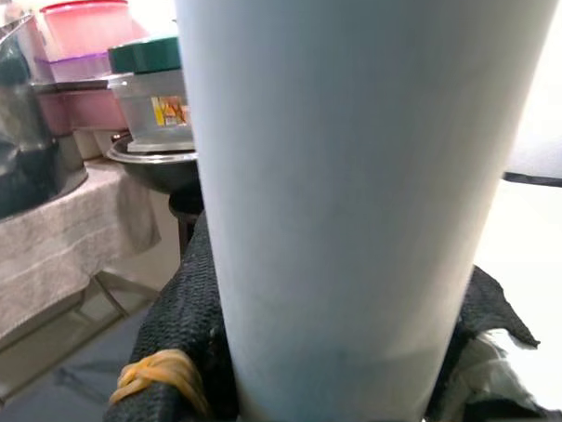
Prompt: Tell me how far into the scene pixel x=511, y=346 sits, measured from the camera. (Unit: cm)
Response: 6.4

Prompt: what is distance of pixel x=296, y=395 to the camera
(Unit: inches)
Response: 2.5

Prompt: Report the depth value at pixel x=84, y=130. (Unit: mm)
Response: 850

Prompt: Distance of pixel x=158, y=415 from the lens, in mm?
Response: 60

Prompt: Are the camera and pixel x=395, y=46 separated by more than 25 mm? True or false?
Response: true

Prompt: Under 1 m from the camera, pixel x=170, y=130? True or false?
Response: true

